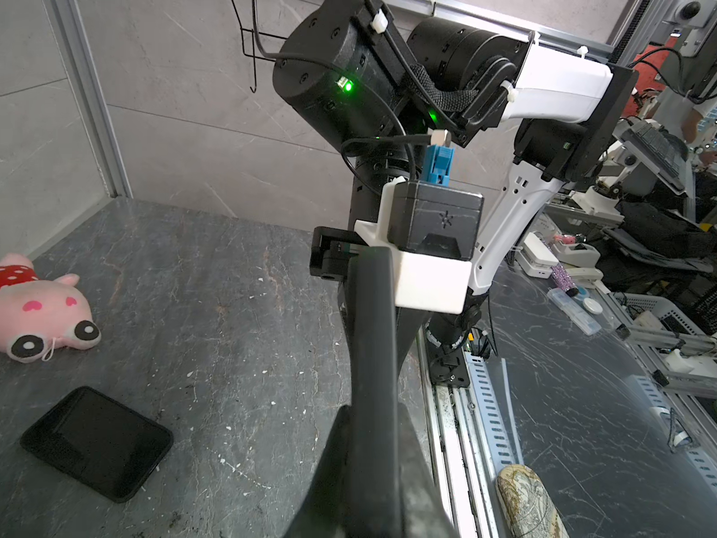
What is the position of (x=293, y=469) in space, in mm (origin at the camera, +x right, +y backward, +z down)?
(-82, -402, 240)

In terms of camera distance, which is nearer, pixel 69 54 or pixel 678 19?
pixel 678 19

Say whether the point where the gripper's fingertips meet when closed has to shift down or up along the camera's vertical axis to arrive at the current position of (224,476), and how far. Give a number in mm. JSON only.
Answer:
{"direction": "down", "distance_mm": 189}

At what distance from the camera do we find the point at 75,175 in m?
0.66

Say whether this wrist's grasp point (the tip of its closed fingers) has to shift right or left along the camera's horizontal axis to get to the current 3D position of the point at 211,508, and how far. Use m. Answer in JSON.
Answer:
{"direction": "left", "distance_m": 0.170}

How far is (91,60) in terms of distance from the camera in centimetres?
60.7

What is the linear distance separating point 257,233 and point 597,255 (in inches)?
36.16

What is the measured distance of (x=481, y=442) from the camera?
46.5 cm

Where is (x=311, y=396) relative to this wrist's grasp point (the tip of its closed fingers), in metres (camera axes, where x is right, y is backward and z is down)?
(-0.074, -0.377, 0.135)

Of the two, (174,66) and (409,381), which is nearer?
(409,381)

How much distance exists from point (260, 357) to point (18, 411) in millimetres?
282

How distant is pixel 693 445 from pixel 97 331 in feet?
3.27

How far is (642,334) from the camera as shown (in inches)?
26.40

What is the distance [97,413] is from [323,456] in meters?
0.47

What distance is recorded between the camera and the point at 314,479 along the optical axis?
68mm

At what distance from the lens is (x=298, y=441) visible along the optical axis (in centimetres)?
42.6

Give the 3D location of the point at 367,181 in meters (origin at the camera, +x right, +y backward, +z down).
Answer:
(0.007, -0.214, -0.059)

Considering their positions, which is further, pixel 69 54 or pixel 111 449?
pixel 69 54

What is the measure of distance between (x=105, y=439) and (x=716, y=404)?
106.5cm

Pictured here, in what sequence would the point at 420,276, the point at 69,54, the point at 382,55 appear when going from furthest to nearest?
the point at 69,54 > the point at 382,55 > the point at 420,276

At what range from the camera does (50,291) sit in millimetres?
431

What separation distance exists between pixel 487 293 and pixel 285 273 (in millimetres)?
402

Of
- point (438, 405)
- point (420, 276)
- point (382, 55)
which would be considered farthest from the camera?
point (438, 405)

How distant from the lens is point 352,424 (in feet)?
0.21

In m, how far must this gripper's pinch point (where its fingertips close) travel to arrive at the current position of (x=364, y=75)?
0.17

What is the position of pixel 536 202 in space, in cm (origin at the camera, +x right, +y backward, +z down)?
(24.3, -39.4, -8.5)

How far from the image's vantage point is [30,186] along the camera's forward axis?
0.57 meters
